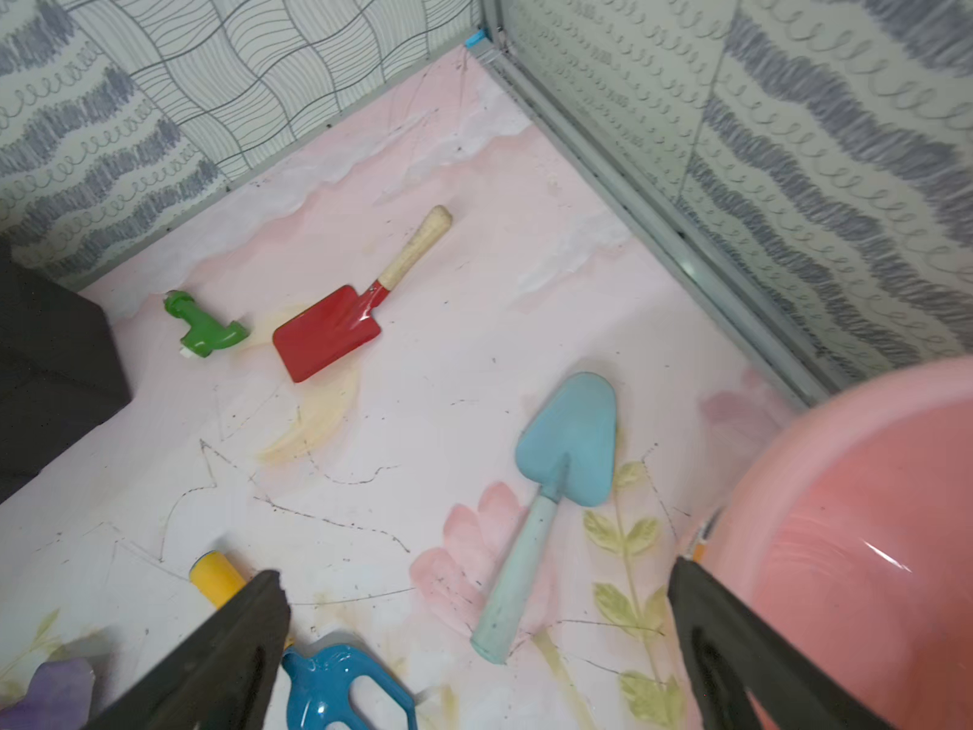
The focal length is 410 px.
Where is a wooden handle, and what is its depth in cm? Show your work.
Location: (436, 224)
Opposite edges: (385, 287), (447, 210)
Size in the image = √((447 − 385)² + (287 − 210)²) = 99 px
True size ≈ 8.9 cm
Distance from the camera = focal length × true size / size in the image = 410 × 8.9 / 99 = 36.9 cm
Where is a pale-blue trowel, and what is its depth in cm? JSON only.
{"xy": [566, 447], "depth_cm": 31.7}
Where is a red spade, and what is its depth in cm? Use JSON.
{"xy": [335, 325], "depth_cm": 39.8}
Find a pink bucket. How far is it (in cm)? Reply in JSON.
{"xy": [886, 536], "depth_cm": 25.7}
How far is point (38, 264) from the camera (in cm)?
49.0
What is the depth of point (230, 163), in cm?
51.9
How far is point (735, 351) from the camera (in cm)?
32.5
